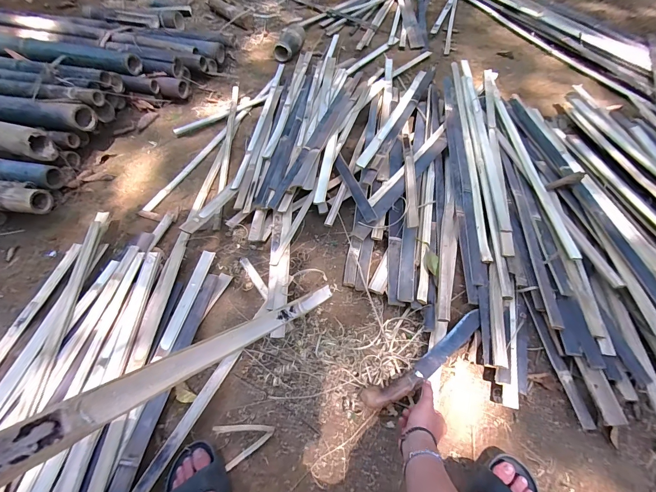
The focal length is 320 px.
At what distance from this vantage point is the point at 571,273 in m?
0.754

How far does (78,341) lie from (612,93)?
6.573 ft

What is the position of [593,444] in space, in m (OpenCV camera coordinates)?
(0.510, 0.381, 0.616)

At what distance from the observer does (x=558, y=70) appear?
145.8 cm

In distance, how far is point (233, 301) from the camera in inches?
32.02

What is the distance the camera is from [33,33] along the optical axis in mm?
1530

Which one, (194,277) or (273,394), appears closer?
(273,394)

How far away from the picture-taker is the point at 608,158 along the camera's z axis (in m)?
0.905

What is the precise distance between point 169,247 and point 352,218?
545mm

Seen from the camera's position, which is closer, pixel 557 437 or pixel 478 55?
pixel 557 437

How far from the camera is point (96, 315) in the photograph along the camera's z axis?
2.607ft

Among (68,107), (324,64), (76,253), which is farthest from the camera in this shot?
(324,64)

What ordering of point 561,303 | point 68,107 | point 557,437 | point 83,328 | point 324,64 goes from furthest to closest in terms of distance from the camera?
point 324,64
point 68,107
point 83,328
point 561,303
point 557,437

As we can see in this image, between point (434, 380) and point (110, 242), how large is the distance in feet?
3.144

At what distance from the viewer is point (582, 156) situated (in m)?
0.949

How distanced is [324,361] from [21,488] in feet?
1.974

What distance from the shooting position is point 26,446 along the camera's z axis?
23.7cm

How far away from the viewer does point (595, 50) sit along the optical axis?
4.888 ft

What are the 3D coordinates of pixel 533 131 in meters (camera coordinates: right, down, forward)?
(0.681, -0.380, 1.063)

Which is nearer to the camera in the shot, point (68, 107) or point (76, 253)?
point (76, 253)

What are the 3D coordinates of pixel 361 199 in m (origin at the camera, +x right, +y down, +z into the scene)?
(0.094, -0.129, 0.887)

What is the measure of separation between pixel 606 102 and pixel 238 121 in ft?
4.795

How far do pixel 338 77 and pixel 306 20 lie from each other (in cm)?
80.3
